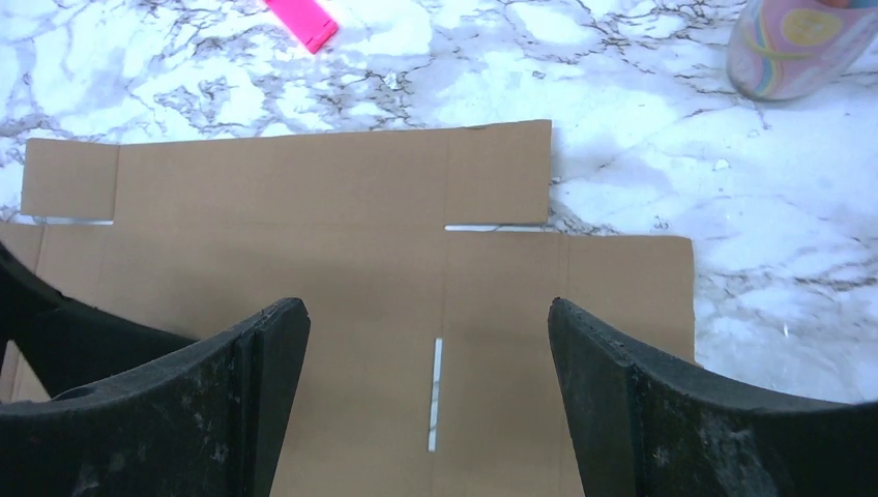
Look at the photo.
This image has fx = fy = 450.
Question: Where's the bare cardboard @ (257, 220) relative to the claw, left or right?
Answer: Left.

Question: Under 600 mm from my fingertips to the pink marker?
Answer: Yes.

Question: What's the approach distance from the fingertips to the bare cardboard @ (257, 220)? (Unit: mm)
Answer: About 122 mm.

